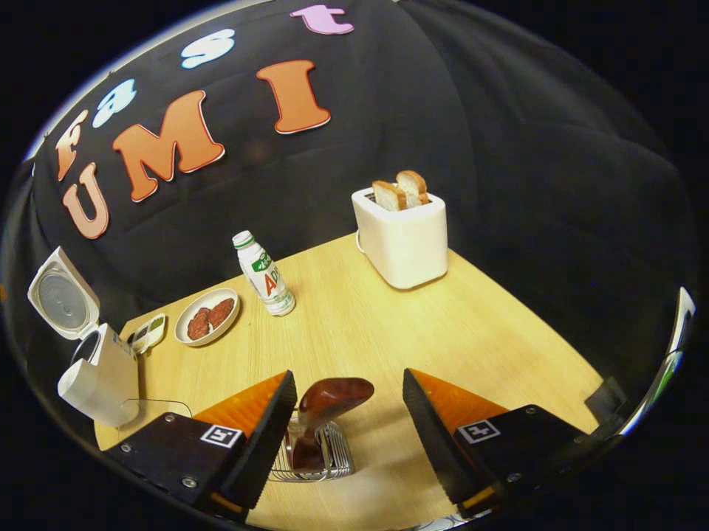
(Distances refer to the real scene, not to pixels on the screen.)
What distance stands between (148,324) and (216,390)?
498 millimetres

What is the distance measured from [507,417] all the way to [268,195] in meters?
0.723

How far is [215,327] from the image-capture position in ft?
1.483

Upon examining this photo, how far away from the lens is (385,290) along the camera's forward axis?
44.9 centimetres

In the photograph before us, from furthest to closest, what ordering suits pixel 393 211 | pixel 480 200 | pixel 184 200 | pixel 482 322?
pixel 480 200, pixel 184 200, pixel 393 211, pixel 482 322

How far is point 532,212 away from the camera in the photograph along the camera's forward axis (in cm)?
54.6

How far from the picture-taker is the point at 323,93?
504 millimetres

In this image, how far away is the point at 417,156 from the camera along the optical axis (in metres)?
0.678

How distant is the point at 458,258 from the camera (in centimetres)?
46.2

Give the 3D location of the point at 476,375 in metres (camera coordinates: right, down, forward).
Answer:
(0.157, 0.156, 0.242)

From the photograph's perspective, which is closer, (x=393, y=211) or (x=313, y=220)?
(x=393, y=211)

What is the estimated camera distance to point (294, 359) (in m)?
0.352

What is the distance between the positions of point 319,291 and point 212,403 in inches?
13.49

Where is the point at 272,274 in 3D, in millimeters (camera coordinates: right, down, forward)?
(-150, 19, 418)

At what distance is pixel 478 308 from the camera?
0.338m

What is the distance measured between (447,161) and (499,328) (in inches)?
26.34

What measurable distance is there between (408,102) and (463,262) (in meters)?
0.587

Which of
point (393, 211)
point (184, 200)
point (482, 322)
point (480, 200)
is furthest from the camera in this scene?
point (480, 200)

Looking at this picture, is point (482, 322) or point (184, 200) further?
point (184, 200)

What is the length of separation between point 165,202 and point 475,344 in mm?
874

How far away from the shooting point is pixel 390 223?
343 mm

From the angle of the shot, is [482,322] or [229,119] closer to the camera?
[482,322]

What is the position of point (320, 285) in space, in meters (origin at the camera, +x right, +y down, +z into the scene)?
(-0.075, 0.049, 0.522)
